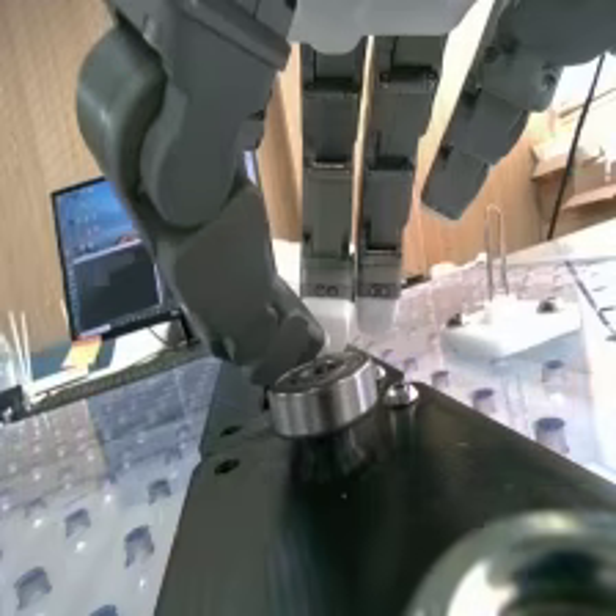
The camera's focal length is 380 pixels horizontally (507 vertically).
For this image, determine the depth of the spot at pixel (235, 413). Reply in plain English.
In camera coordinates, the spot at pixel (235, 413) has a depth of 13.8 cm.
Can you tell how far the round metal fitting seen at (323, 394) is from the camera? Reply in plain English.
The z-distance from the camera to the round metal fitting seen at (323, 394) is 7.4 cm.
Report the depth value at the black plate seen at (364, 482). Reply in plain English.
The depth of the black plate seen at (364, 482) is 7.3 cm.
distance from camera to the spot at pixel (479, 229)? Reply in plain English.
The range from the camera to the spot at pixel (479, 229) is 279.0 cm.
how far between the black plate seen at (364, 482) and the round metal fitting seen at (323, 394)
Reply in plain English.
Measured in 3D, the distance from the black plate seen at (364, 482) to the round metal fitting seen at (323, 394) is 1.5 cm.
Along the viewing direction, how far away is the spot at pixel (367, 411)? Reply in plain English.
The range from the camera to the spot at pixel (367, 411) is 7.7 cm.
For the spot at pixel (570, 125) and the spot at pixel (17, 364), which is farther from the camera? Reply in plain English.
Comparing the spot at pixel (17, 364) and the spot at pixel (570, 125), the more distant object is the spot at pixel (570, 125).
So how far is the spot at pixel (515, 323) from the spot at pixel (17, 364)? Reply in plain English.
The segment joining the spot at pixel (515, 323) and the spot at pixel (17, 364) has a length of 128.4 cm.
